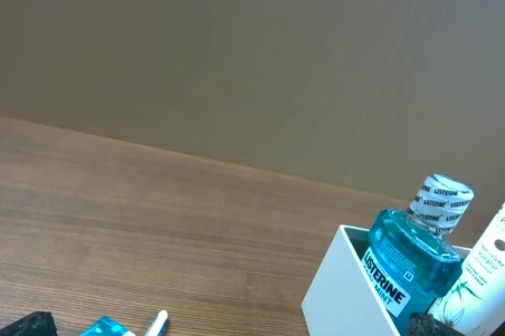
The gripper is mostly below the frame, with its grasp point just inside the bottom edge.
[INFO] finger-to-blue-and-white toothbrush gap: 21.0cm.
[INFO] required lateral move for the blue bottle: Right.
